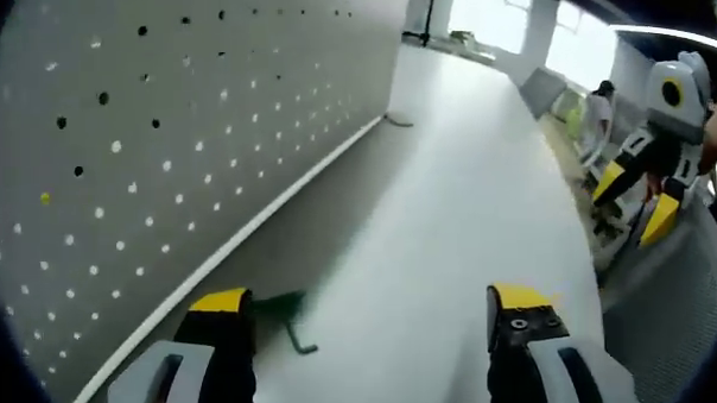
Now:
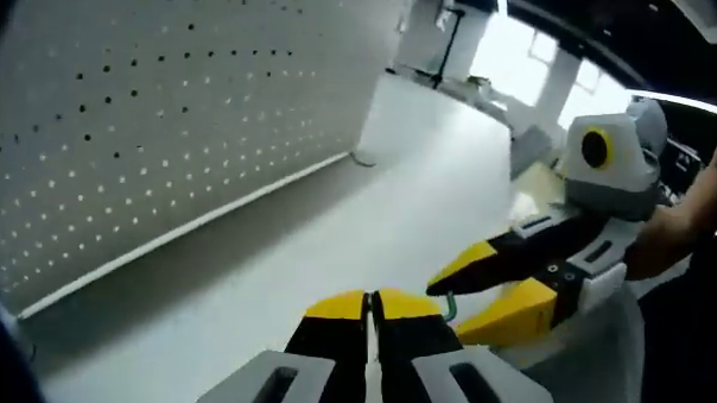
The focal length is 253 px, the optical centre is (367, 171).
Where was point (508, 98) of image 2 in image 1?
[494, 48]
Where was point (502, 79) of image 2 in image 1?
[484, 30]
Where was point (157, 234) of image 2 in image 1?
[178, 277]
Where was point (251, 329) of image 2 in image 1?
[367, 375]
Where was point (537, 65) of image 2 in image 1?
[516, 12]
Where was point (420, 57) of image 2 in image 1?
hidden
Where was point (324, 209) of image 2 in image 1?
[387, 184]
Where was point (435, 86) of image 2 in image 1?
[424, 44]
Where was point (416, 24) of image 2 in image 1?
out of view
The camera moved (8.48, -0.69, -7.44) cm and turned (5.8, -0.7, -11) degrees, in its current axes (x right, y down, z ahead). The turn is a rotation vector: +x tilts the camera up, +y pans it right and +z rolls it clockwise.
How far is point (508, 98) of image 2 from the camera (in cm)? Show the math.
Match in image 1: (494, 48)
Lens distortion: too large to triangulate
Depth ≈ 446.0 cm
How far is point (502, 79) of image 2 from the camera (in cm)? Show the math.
Match in image 1: (484, 30)
Lens distortion: too large to triangulate
Depth ≈ 437.9 cm
